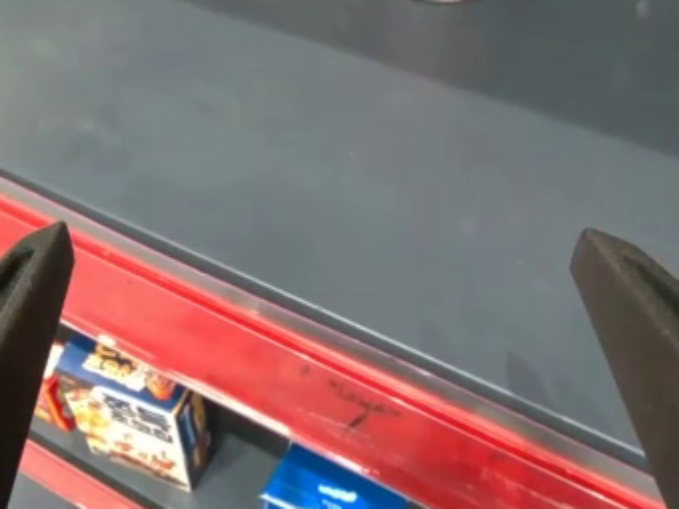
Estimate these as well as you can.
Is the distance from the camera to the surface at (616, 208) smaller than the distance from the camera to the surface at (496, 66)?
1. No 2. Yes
2. Yes
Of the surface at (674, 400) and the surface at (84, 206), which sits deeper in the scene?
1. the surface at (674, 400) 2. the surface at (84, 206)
2. the surface at (84, 206)
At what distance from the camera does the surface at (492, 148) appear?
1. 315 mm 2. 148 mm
1. 315 mm
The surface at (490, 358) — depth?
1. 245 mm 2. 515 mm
1. 245 mm
